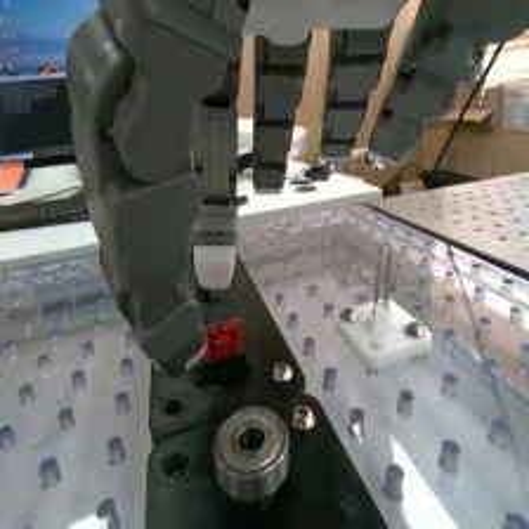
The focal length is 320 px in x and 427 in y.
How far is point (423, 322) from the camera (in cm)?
18.8
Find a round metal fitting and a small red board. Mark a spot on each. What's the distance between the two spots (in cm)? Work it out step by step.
Round metal fitting: at (251, 447), depth ~ 10.6 cm
Small red board: at (227, 338), depth ~ 14.5 cm
Offset in the image plane ~ 2.4 cm
Depth offset = 14.5 - 10.6 = 3.9 cm
Distance = sqrt(offset in the image plane**2 + depth offset**2) = sqrt(2.4**2 + 3.9**2) = 4.6 cm
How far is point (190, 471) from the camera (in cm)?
11.1
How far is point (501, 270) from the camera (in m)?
0.23
